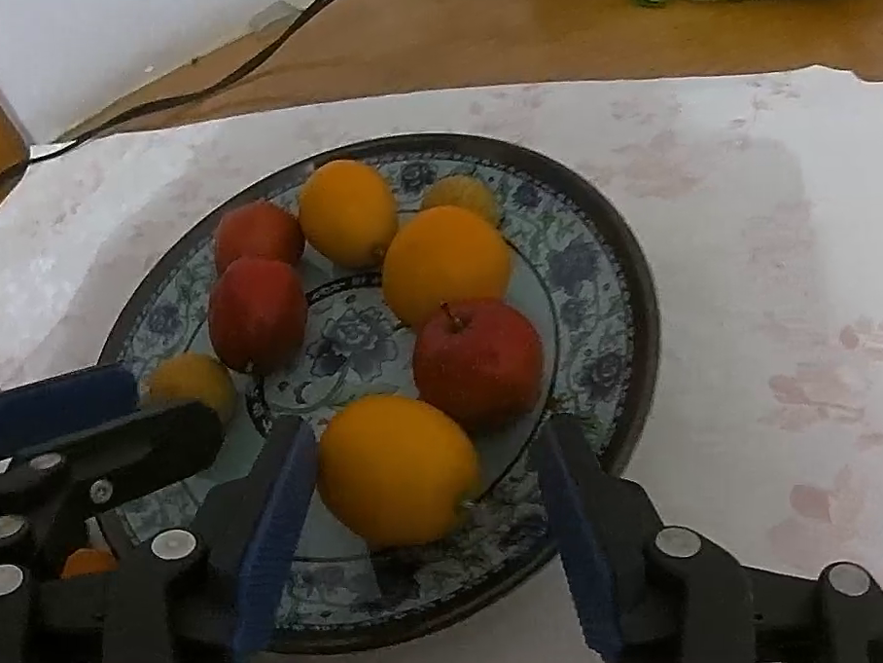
Euclidean distance the blue patterned plate located at <582, 277> to the orange located at <399, 466>: 0.08 m
the red apple located at <479, 352> width estimate: 0.03 m
nearer to lens (the red apple located at <479, 352> / the blue patterned plate): the red apple
